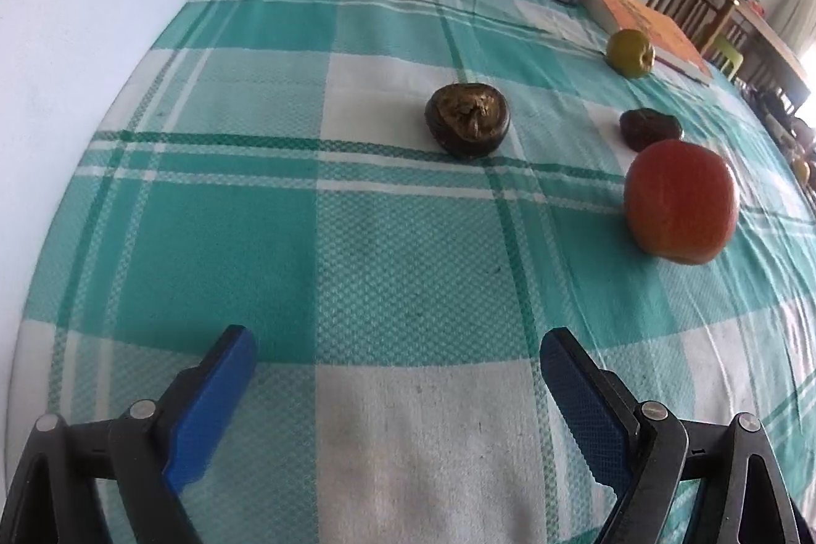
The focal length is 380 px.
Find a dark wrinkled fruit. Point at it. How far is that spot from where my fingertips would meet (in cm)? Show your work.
Where the fingertips would meet: at (394, 324), depth ≈ 13.1 cm
Dark wrinkled fruit: at (467, 118), depth ≈ 16.5 cm
Forward = object depth − fingertip depth = 16.5 − 13.1 = 3.4 cm
Right of the fingertips ≈ 3.2 cm
Down from the fingertips ≈ -8.3 cm
Straight-line distance = √(forward² + right² + down²) = √(3.4² + 3.2² + (-8.3)²) = 9.5 cm
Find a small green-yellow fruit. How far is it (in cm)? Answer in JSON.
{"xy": [630, 53], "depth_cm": 26.9}
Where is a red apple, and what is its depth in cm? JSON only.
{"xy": [681, 203], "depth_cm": 13.7}
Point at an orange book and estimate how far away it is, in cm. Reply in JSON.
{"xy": [647, 24], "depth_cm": 36.5}
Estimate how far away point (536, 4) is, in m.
0.336
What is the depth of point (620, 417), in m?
0.066
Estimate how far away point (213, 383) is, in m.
0.083
